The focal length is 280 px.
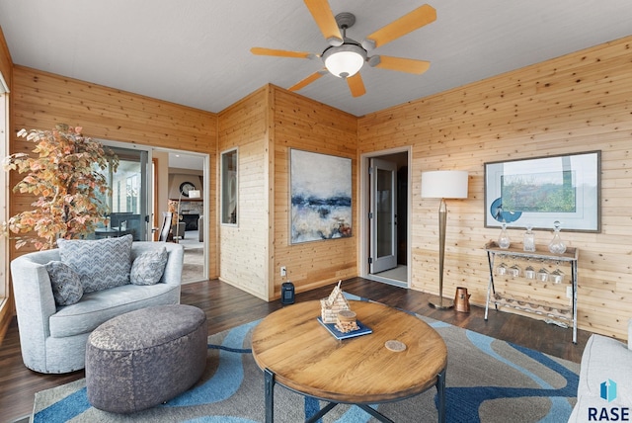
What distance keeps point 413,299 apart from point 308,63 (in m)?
3.25

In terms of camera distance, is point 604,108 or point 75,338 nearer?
point 75,338

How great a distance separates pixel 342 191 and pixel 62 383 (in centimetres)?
386

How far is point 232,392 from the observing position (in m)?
1.86

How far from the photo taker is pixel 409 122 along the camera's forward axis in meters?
4.29

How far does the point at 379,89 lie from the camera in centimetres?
383

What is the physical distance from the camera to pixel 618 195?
2707 mm

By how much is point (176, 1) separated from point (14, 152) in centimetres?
269

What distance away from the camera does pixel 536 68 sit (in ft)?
10.3

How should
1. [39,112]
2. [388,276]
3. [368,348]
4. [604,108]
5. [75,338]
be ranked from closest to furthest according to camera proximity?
[368,348], [75,338], [604,108], [39,112], [388,276]

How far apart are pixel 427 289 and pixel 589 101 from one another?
283 centimetres

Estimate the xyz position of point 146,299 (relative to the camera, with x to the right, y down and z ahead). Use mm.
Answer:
(-1459, 762, 2412)

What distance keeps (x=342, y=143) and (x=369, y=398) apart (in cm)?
410

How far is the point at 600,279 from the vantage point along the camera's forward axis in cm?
280

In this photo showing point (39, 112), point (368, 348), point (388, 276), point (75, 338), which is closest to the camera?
point (368, 348)

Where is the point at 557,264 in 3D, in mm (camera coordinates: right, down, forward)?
(2645, 579, 3066)

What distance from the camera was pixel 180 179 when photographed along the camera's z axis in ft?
37.3

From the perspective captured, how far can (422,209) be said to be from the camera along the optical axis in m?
4.16

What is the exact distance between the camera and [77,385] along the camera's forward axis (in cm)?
192

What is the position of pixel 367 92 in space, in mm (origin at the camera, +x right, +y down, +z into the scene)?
(728, -1671, 3932)

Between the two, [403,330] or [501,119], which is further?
[501,119]
